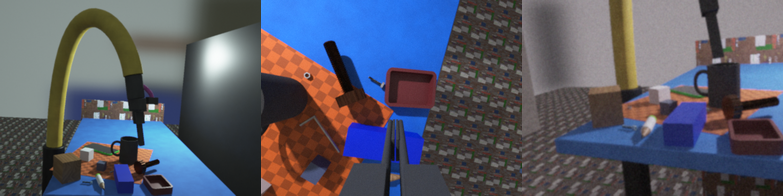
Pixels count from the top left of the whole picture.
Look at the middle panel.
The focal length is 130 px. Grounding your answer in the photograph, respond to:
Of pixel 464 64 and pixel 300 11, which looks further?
pixel 464 64

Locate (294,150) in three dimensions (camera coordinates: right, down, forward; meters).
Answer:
(-0.173, 0.093, 0.235)

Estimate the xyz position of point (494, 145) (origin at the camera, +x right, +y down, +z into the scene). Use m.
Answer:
(0.955, 0.441, 1.216)

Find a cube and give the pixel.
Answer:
[316,169]

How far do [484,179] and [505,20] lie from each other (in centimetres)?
146.7

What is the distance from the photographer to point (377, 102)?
250 mm

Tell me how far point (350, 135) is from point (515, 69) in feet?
5.29

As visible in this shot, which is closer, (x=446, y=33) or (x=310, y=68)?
(x=310, y=68)

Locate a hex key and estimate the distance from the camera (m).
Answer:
(322, 129), 0.236 m

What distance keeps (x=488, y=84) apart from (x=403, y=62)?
126.7 centimetres

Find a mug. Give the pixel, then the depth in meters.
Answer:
[280,99], 0.168 meters

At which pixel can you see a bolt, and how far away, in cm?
(376, 81), 24.2 cm

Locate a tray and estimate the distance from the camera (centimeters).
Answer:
(410, 88), 25.6 centimeters

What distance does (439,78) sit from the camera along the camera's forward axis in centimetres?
112.7

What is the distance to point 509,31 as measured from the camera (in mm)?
1195

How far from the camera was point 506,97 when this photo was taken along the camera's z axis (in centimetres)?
121.5

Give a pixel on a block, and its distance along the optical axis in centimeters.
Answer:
[373,143], 21.5 centimeters

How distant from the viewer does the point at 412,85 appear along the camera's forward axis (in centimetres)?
25.6

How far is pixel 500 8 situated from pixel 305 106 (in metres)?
1.69

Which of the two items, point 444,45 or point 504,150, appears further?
point 504,150

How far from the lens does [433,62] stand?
0.863 feet

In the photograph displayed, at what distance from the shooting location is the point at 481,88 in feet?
3.87

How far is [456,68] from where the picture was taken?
3.750ft
